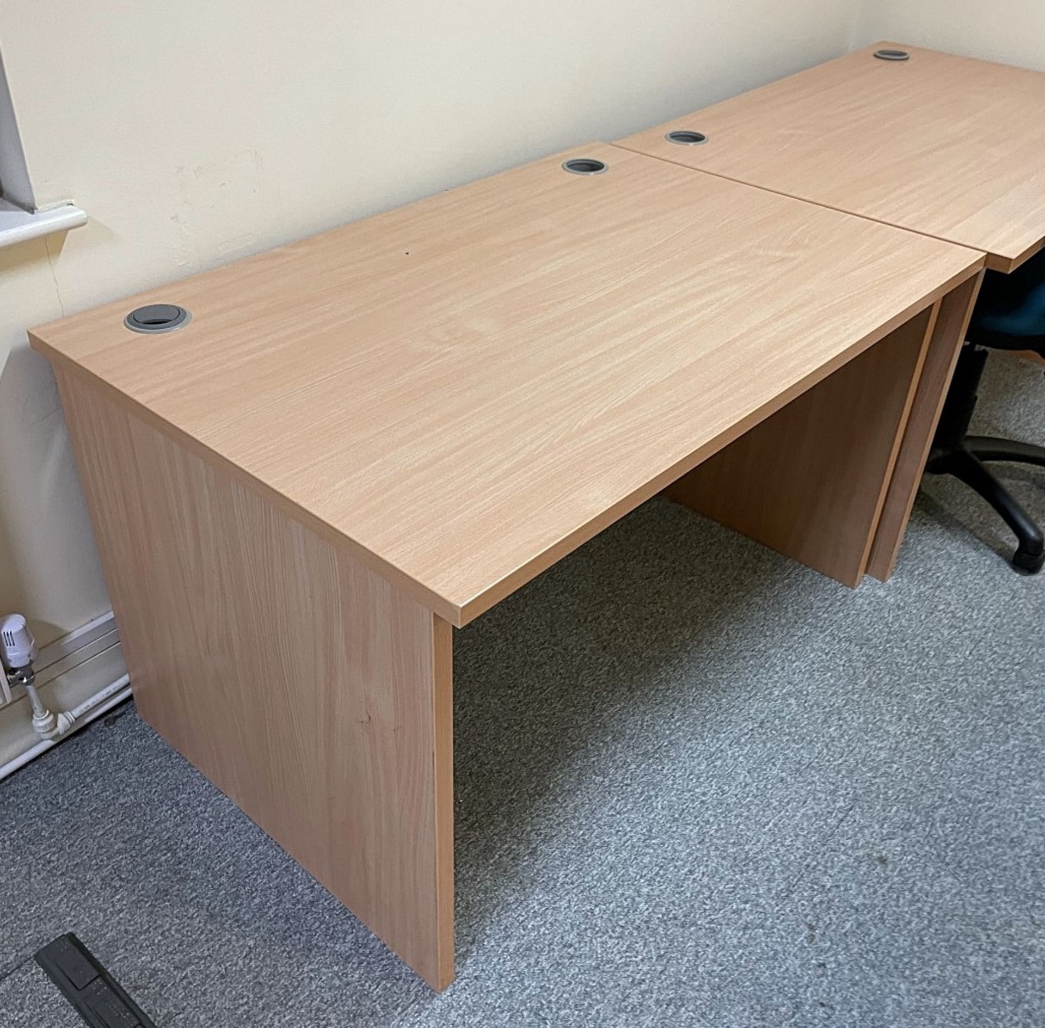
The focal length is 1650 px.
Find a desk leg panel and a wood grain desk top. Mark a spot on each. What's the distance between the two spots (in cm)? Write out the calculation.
Desk leg panel: pixel (282, 674), depth ≈ 223.6 cm
Wood grain desk top: pixel (506, 356), depth ≈ 223.3 cm
Gap in the image plane ≈ 52.5 cm
Depth gap = 223.6 − 223.3 = 0.3 cm
Distance = √(gap in the image plane² + depth gap²) = √(52.5² + 0.3²) = 52.5 cm
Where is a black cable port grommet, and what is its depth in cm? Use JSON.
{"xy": [157, 318], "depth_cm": 230.3}
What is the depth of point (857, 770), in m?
2.684
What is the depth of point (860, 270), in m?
2.457
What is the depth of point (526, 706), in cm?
278.2
